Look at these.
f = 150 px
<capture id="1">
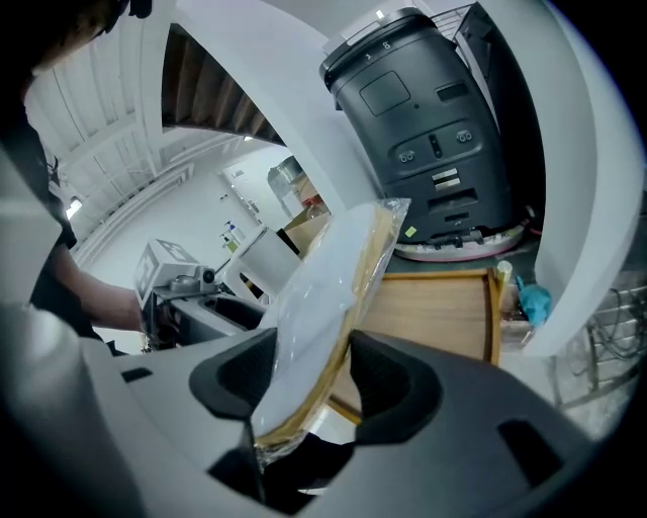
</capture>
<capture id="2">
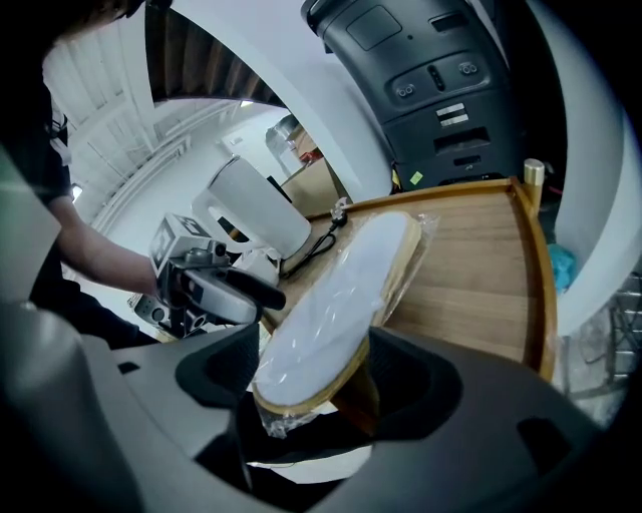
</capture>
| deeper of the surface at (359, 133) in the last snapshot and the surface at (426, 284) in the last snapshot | surface at (359, 133) in the last snapshot |
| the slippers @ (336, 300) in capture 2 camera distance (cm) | 14.8 |
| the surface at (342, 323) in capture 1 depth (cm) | 8.9 |
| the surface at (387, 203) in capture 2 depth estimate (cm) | 24.7 |
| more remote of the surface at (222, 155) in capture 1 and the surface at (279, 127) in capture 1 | surface at (222, 155) in capture 1 |
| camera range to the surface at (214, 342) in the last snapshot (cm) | 5.3 |
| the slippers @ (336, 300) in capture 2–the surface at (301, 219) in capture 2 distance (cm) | 28.8 |
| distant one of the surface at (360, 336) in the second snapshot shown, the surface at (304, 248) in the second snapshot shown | surface at (304, 248) in the second snapshot shown |
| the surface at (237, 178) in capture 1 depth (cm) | 294.7 |
